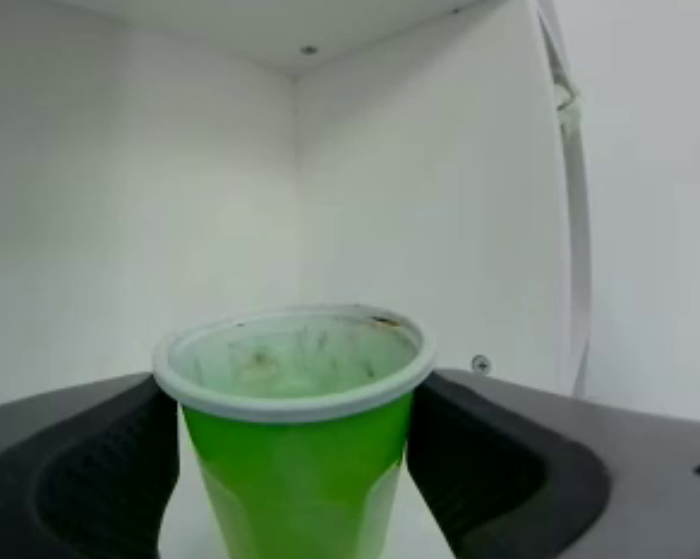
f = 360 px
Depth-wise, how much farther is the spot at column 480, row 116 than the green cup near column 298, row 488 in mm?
166 millimeters
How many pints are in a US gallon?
There are 8 pints in a US gallon.
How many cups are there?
There is one cup.
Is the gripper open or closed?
Closed around a cup
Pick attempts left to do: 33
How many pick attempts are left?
There are 33 pick attempts left.
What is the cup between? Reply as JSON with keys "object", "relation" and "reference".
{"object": "cup", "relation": "between", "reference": "black gripper fingers"}
